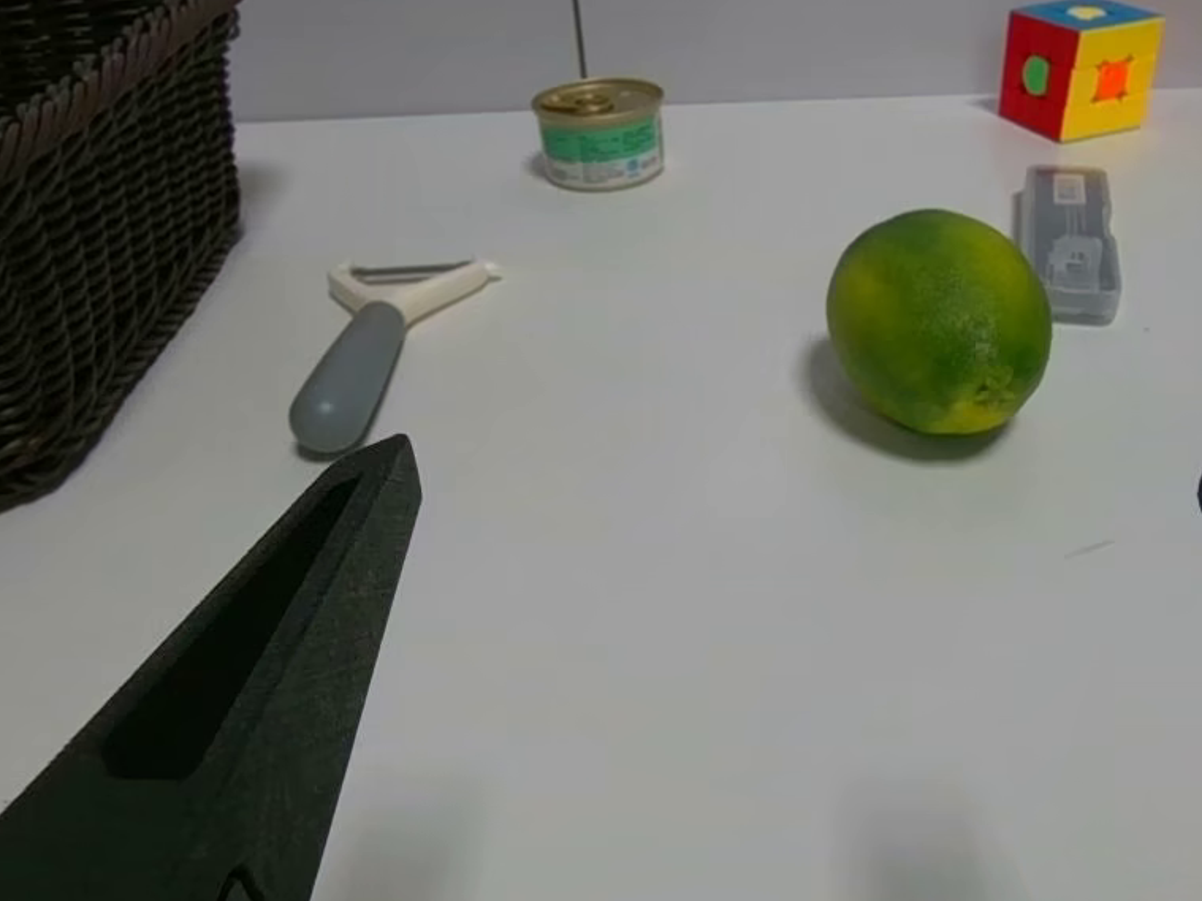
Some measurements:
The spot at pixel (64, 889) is 13.3 cm above the table.
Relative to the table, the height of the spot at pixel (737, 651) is 0.0 cm.
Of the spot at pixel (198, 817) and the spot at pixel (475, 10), the spot at pixel (475, 10) is lower.
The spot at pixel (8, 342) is 5.3 cm above the table.
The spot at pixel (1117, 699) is 0.0 cm above the table.
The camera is 19.3 cm above the table.
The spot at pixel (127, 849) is 13.2 cm above the table.
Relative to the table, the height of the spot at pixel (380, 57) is 3.4 cm.
